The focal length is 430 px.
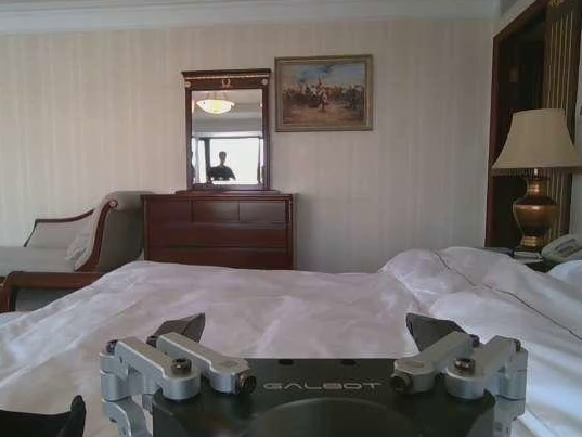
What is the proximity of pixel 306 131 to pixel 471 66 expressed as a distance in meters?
1.408

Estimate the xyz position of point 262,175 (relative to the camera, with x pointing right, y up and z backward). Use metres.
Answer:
(-0.236, 0.360, -3.532)

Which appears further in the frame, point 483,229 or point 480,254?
point 483,229

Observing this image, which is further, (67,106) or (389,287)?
(67,106)

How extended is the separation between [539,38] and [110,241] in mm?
3397

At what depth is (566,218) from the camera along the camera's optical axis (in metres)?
2.284

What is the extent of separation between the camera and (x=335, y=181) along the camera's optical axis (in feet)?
11.630

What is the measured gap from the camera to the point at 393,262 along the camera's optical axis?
1.633 meters

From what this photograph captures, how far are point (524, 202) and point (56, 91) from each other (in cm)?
370.6

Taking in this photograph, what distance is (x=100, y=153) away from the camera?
3.684 m

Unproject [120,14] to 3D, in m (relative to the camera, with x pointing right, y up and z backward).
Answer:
(-1.438, 1.723, -3.565)

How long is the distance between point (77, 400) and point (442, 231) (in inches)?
131.92

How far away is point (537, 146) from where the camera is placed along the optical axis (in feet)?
6.807

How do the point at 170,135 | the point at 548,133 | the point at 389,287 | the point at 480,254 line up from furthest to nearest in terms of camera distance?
the point at 170,135
the point at 548,133
the point at 480,254
the point at 389,287

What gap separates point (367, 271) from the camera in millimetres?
3565

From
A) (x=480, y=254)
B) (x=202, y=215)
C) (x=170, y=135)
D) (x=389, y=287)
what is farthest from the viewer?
(x=170, y=135)

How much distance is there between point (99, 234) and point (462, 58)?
307.9 centimetres

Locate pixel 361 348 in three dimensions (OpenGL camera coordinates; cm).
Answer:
(13.9, -25.8, -83.8)

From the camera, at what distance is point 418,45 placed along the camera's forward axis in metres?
3.404

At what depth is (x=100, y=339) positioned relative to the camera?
34.55 inches

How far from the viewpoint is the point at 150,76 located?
3.595 m

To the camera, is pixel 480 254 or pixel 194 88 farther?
pixel 194 88

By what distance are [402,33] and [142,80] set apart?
2.187 m
